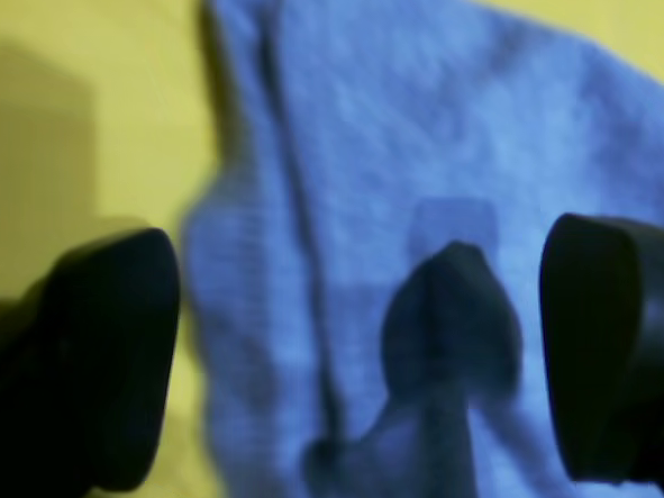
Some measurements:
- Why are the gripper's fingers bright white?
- They aren't white; the gripper's fingers are black or very dark.
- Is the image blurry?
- Yes, it is.
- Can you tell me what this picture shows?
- A blurry close-up shows two dark gripper fingers over a piece of blue fabric with folds, lying on a yellow surface.
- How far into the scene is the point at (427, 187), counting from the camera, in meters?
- It's 0.148 m away.
